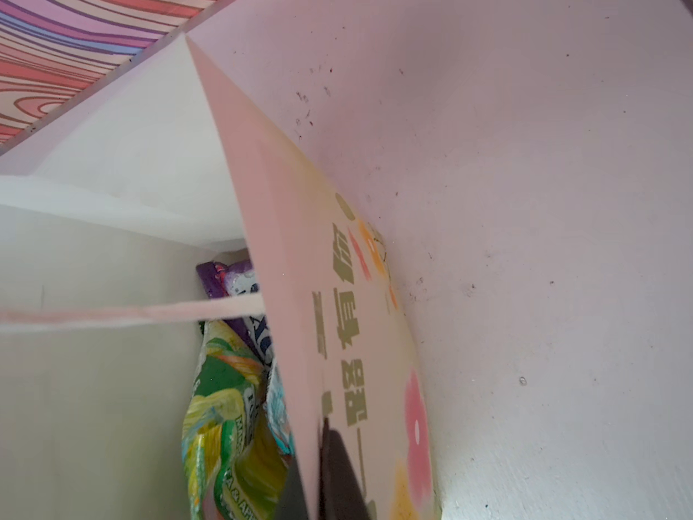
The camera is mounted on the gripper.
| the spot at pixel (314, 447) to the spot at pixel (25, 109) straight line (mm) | 657 |
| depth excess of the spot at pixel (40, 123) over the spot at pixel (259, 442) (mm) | 300 |
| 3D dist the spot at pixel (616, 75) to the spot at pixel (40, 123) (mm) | 697 |
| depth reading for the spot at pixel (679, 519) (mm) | 267 |
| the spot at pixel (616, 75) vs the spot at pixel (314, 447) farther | spot at pixel (616, 75) |
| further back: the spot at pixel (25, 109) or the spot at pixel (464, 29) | spot at pixel (25, 109) |
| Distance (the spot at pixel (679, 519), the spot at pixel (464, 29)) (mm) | 374 |
